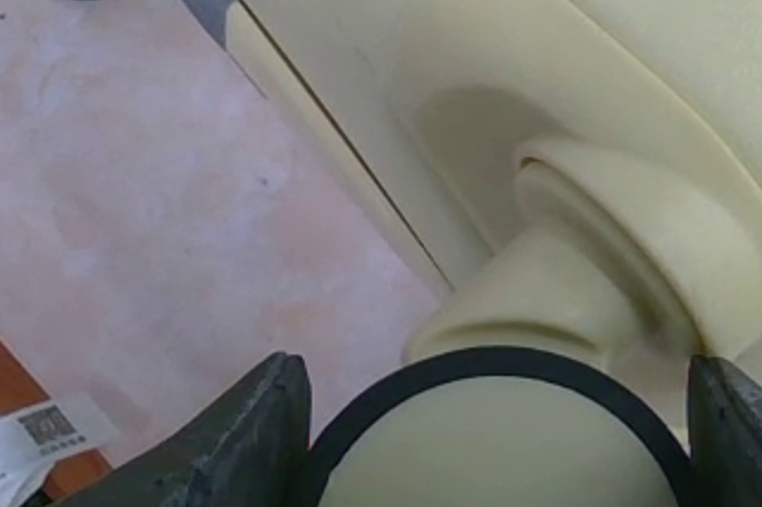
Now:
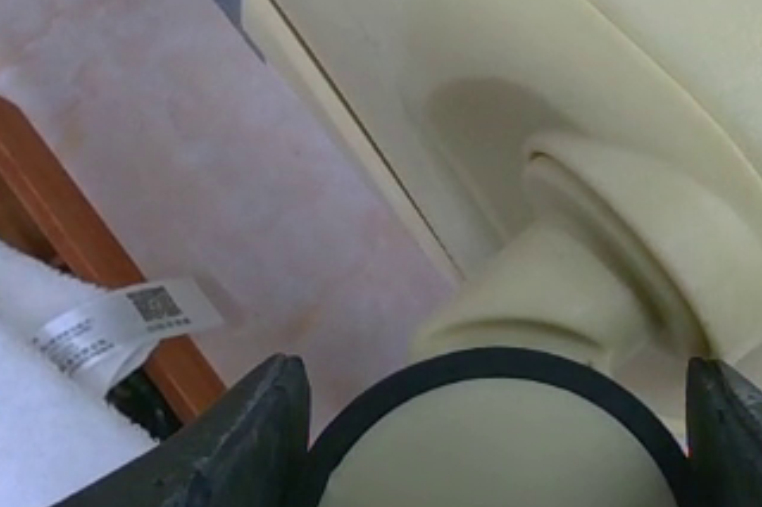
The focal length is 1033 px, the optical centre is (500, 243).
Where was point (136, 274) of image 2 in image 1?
[36, 393]
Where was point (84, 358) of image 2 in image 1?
out of view
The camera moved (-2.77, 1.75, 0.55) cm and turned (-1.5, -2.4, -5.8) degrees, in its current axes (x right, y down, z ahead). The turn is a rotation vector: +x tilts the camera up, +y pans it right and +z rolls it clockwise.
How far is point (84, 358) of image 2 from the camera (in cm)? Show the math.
In image 1: out of view, so can't triangulate
Estimated depth ≈ 33.4 cm
